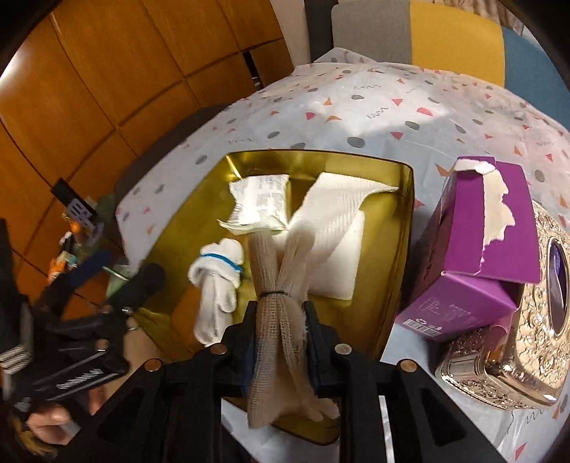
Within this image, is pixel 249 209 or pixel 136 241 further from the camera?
pixel 136 241

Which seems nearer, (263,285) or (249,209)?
(263,285)

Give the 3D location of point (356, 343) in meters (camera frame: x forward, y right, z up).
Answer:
(0.179, 0.070, -0.087)

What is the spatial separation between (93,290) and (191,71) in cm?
119.3

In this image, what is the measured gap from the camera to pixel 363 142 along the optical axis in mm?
319

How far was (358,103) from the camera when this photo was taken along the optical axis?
36.7 centimetres

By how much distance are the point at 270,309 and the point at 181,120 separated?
100.7 centimetres

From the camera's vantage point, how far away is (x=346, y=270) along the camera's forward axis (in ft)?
0.64

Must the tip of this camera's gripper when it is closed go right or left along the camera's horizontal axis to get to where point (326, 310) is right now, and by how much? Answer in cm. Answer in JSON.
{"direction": "right", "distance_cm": 4.5}

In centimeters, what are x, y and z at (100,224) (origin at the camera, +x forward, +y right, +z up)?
(51.6, -56.8, 7.7)

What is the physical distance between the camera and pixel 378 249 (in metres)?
0.22

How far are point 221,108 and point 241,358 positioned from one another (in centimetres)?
85.9

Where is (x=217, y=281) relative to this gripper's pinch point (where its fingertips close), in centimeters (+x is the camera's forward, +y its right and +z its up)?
(8.5, -6.5, 0.3)

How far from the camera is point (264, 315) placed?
9.7cm

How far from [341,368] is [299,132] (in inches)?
16.20

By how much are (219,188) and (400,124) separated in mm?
359

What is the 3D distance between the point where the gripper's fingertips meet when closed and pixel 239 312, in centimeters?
11.5

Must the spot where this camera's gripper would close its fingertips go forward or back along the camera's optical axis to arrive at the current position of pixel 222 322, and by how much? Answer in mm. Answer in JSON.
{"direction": "forward", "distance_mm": 69}

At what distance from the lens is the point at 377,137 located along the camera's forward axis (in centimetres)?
32.0

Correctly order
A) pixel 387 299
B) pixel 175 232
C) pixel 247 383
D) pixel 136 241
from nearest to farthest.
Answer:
1. pixel 247 383
2. pixel 387 299
3. pixel 175 232
4. pixel 136 241

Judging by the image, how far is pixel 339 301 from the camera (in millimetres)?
206

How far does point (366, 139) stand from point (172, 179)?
428mm

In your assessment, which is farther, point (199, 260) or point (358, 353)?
point (199, 260)

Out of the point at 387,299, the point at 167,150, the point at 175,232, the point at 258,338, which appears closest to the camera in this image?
the point at 258,338

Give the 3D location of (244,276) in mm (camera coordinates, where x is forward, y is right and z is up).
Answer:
(251, -41, -33)

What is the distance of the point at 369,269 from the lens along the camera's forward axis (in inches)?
8.40

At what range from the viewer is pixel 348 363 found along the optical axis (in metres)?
0.07
